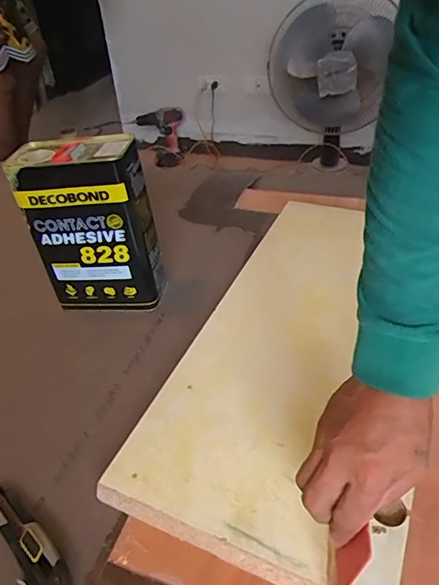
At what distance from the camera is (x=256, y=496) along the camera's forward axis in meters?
0.475

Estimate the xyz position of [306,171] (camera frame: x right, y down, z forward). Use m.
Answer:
(0.302, -0.419, 1.651)

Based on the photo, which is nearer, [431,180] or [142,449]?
[431,180]

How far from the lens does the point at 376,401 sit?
0.379 m

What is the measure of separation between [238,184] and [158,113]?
0.883m

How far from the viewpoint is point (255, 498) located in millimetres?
472

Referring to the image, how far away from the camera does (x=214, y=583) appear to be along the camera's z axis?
0.432 m

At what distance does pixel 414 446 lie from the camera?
1.197 ft

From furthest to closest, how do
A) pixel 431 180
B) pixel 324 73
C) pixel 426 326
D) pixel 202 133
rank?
pixel 202 133, pixel 324 73, pixel 426 326, pixel 431 180

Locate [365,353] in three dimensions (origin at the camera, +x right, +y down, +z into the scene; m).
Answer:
(0.117, 0.049, 0.383)

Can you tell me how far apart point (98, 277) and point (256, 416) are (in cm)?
31.2

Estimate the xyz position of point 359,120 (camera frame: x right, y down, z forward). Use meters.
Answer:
(0.426, -0.523, 1.447)

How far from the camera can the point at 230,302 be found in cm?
70.0

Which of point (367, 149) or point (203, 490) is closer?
point (203, 490)

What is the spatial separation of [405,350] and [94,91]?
7.932 ft

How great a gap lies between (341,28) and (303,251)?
92.9cm

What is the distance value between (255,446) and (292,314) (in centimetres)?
21.4

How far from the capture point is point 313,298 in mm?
693

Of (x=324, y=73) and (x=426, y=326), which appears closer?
(x=426, y=326)

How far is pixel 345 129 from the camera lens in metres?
1.539

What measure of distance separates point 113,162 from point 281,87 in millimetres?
982

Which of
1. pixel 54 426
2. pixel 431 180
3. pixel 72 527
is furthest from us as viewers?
pixel 54 426

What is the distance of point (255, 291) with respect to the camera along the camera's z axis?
0.717 m
